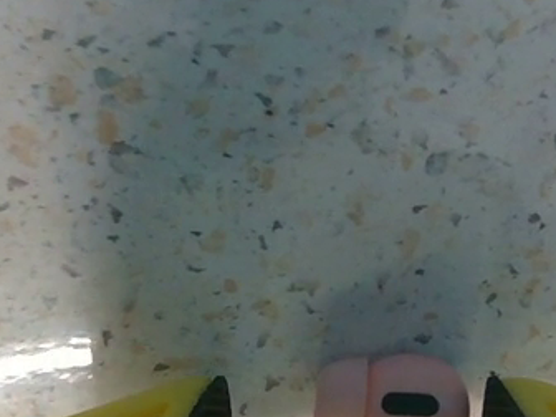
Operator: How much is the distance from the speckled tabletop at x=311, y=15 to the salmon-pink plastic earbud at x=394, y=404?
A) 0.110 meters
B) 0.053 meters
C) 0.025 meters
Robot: B
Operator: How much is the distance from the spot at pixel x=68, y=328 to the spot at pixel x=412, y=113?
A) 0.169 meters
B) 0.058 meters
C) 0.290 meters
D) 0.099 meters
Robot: B
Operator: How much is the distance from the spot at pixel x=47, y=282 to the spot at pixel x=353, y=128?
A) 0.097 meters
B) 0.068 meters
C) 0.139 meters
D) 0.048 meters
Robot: D
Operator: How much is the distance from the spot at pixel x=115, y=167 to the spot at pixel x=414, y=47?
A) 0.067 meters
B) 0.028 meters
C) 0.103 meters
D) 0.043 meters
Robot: D
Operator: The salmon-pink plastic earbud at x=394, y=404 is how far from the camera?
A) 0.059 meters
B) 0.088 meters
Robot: B
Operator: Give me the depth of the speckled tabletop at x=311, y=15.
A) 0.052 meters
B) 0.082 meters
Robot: B
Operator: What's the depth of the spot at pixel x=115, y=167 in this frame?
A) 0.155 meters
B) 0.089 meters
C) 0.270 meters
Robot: B
